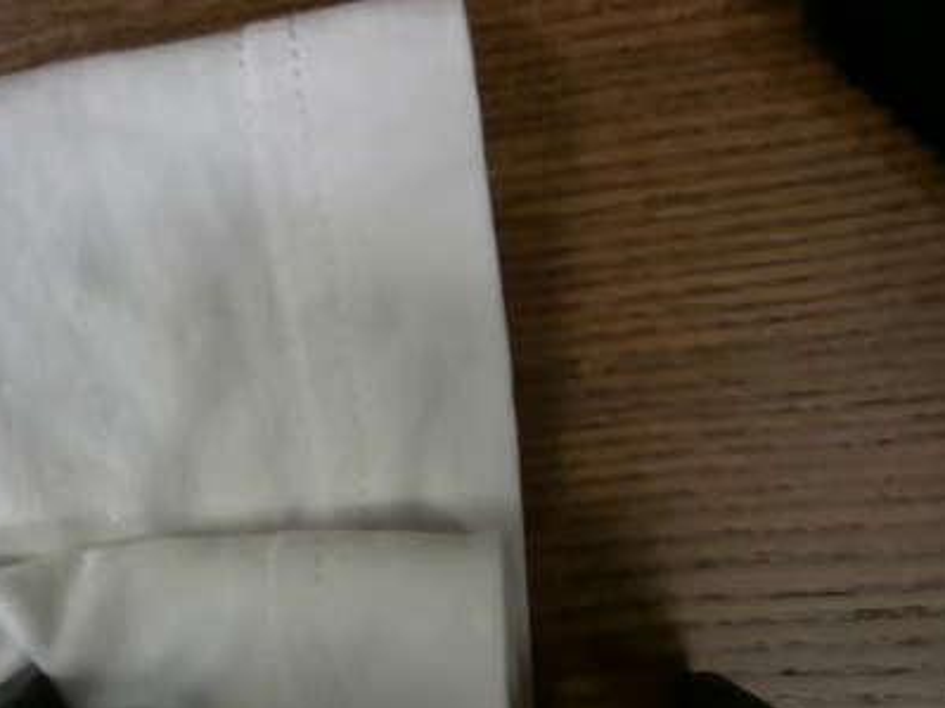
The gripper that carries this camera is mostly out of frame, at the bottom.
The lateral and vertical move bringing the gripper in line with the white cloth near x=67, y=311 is 0.040m left and 0.044m up.
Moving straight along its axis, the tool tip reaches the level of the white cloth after 0.022m.
